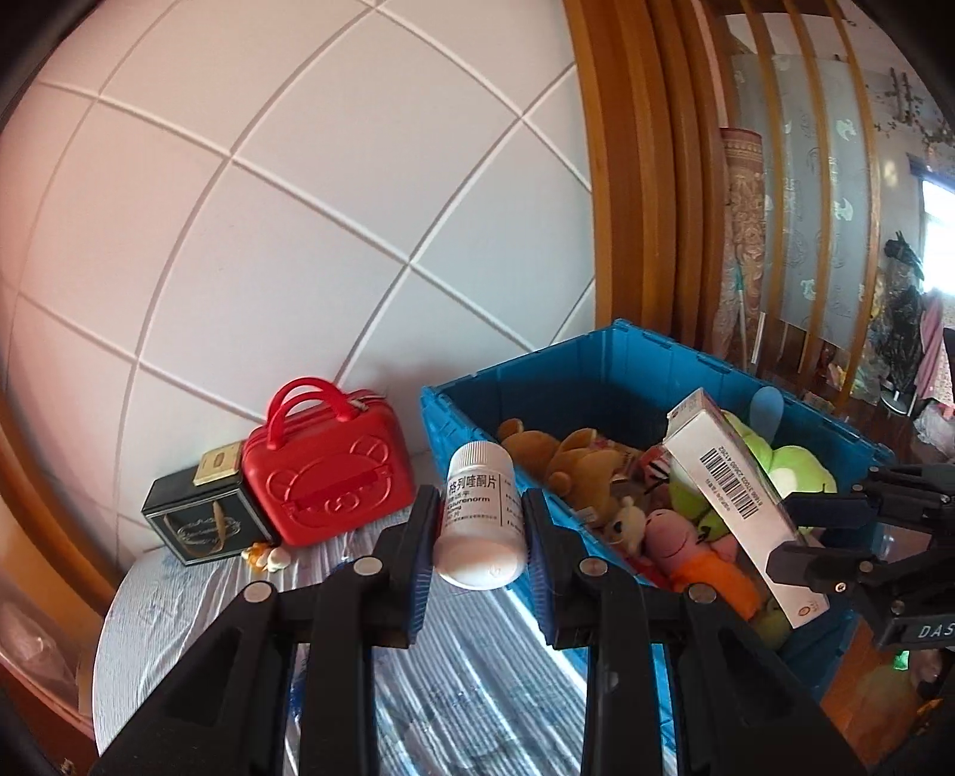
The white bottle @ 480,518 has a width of 2.4cm.
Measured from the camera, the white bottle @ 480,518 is 9.9cm away.
